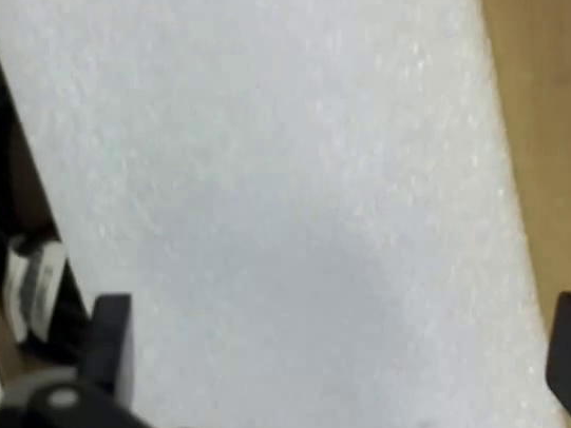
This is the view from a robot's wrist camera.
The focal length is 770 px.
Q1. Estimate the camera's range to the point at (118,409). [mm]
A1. around 110 millimetres

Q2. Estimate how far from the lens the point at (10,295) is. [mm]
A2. around 219 millimetres

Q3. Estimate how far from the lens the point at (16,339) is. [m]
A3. around 0.224 metres

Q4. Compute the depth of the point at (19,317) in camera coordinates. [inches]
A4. around 8.7 inches

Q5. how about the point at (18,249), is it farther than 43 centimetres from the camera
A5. no

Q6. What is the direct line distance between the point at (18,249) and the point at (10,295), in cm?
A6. around 1.5 centimetres

